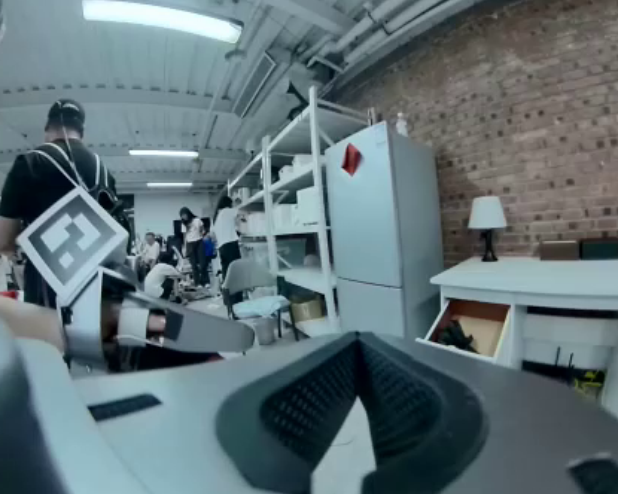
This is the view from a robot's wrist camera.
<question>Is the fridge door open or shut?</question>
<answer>The fridge door is shut.</answer>
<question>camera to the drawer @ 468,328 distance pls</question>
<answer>83.3 centimeters</answer>
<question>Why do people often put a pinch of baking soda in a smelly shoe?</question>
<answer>Baking soda helps absorb moisture and neutralise odours.</answer>
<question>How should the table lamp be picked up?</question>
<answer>Grip it gently around its dark base and keep it upright, without squeezing the shade.</answer>
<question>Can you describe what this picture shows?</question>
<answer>A gripper is in the foreground of a large room with a brick wall, a tall pale fridge, white shelving, a white desk with a lamp, and several people in the background.</answer>
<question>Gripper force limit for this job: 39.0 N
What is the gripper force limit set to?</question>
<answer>The gripper force limit is 39.0 N.</answer>
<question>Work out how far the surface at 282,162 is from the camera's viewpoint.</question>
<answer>247.2 centimeters</answer>
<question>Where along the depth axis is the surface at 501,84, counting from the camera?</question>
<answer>82.5 centimeters</answer>
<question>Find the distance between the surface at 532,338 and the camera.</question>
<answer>85.5 centimeters</answer>
